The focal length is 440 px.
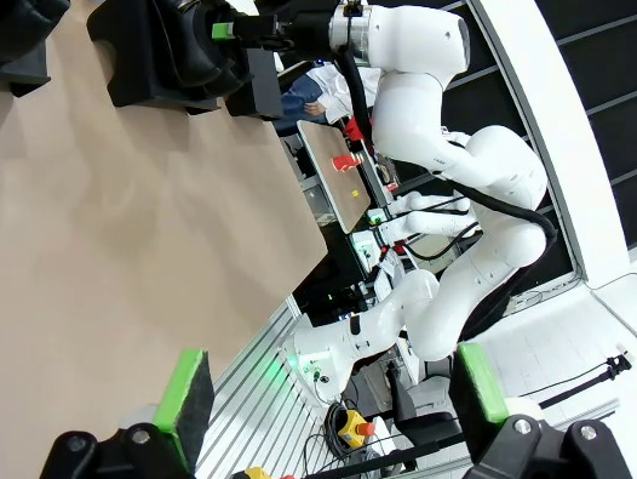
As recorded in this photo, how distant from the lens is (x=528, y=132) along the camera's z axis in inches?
146.50

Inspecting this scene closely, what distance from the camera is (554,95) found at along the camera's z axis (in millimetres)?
3453

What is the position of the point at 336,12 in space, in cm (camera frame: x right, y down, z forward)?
(2.1, -29.5, 52.2)

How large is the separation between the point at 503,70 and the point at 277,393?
149.60 inches

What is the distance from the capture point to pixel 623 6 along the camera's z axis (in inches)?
119.76

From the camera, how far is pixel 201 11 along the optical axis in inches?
20.88

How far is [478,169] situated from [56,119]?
0.576 metres

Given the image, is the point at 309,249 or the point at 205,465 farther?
the point at 309,249

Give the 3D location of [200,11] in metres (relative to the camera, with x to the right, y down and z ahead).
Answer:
(-0.163, -0.308, 0.528)

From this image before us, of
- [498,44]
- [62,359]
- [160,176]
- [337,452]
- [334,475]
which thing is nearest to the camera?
[62,359]

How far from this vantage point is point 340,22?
0.520m

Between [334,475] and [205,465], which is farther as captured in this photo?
[334,475]

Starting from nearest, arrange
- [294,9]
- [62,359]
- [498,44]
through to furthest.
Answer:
[62,359], [294,9], [498,44]

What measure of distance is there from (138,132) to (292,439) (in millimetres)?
697

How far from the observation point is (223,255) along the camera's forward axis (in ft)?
2.264

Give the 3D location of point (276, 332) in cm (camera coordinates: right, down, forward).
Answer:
(-10.1, 22.4, 104.1)

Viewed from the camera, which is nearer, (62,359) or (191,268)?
(62,359)

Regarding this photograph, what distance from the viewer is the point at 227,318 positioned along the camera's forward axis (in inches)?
24.56

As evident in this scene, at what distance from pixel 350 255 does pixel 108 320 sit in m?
1.742

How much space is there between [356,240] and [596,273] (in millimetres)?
2944

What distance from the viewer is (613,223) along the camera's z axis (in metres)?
3.546

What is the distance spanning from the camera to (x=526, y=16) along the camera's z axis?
3351 mm

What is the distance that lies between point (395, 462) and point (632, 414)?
221.3 cm
